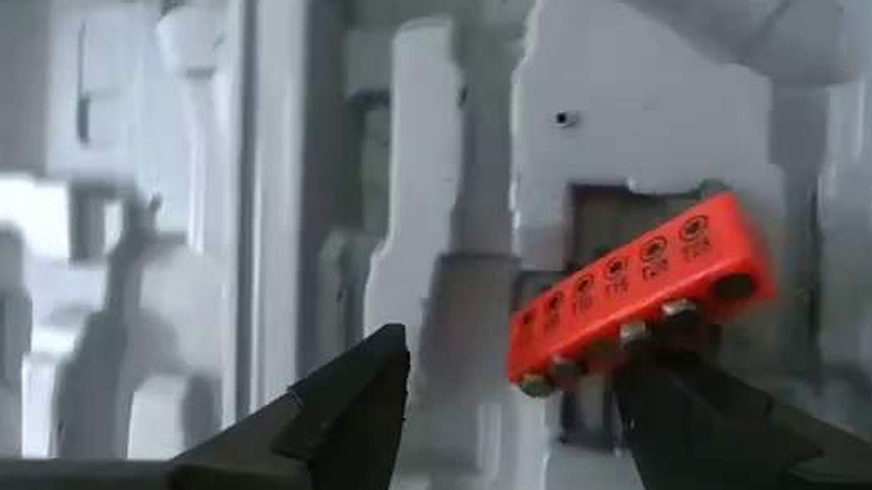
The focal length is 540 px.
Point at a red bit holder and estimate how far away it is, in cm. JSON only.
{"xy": [695, 266], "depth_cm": 8.2}
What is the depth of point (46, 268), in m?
0.156
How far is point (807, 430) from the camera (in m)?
0.064
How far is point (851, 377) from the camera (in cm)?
10.0
